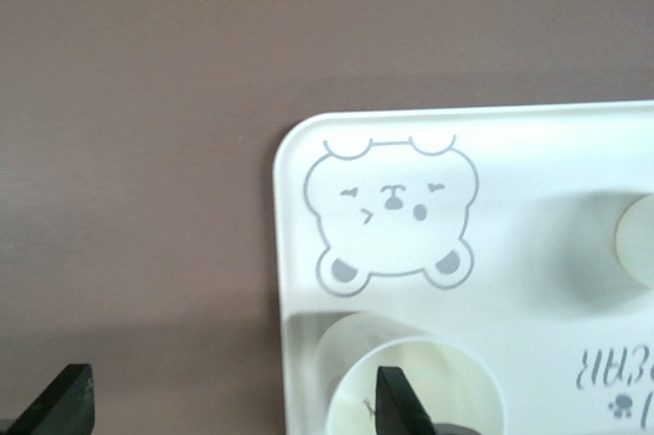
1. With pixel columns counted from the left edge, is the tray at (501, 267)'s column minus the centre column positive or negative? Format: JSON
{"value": "positive"}
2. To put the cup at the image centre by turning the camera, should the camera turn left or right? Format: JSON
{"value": "right"}
